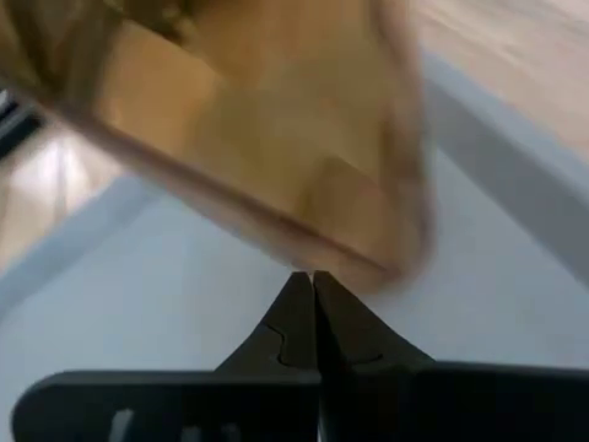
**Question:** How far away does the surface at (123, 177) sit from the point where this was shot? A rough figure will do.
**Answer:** 24 centimetres.

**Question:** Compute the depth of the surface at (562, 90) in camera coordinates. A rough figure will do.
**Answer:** 17 centimetres.

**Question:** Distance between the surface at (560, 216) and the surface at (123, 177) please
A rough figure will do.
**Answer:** 22 centimetres.

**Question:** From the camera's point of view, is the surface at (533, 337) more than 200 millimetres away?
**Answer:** No.

